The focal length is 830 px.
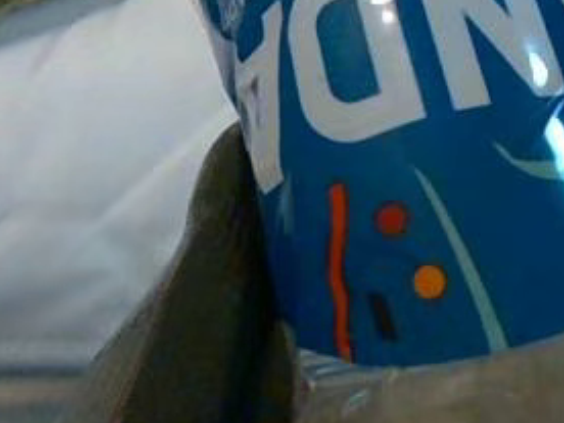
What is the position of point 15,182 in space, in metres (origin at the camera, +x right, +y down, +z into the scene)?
(-0.104, -0.012, 0.350)

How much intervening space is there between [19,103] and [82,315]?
0.092 m

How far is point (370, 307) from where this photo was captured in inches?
2.69

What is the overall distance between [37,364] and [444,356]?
0.318 m

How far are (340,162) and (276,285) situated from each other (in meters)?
0.014

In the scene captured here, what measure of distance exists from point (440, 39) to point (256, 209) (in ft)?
0.081

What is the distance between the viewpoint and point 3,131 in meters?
0.359

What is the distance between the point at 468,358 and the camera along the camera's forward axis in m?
0.066

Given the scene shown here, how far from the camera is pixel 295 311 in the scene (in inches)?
2.90

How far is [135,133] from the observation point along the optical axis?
13.79 inches

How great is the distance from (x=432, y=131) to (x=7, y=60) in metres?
0.342

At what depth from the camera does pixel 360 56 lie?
69 mm

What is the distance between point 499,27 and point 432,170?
13mm

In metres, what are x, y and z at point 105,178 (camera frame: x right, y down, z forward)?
(-0.069, -0.014, 0.346)

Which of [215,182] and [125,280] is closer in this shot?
[215,182]

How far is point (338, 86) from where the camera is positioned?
0.229 ft

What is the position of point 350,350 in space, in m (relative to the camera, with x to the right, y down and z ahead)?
(0.006, 0.011, 0.070)

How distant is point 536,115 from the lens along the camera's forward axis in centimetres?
6.5

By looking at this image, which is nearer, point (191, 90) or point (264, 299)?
point (264, 299)

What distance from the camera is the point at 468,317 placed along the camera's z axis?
65 millimetres
